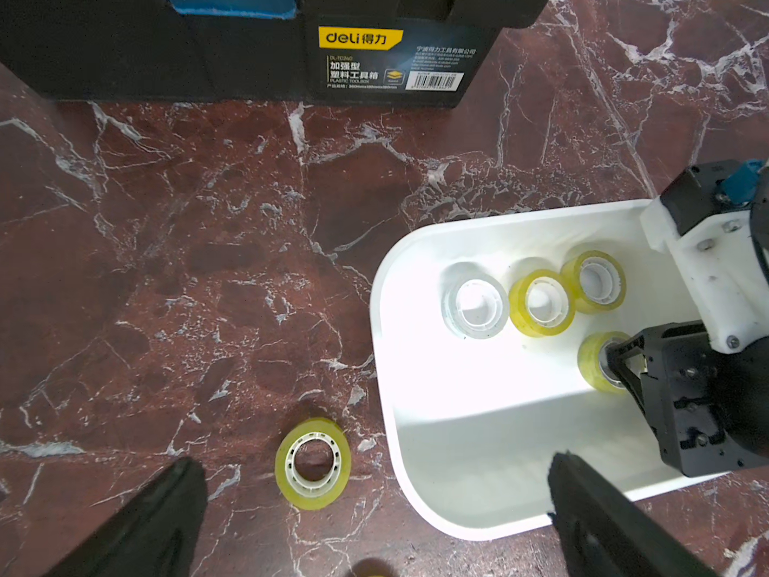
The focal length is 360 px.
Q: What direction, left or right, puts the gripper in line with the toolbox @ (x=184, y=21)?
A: left
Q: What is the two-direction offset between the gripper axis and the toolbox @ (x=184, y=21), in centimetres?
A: 11.1 cm to the left, 11.1 cm up
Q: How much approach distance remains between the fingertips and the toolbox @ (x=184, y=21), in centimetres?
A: 18.6 cm
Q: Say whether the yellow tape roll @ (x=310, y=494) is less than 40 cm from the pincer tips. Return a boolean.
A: true
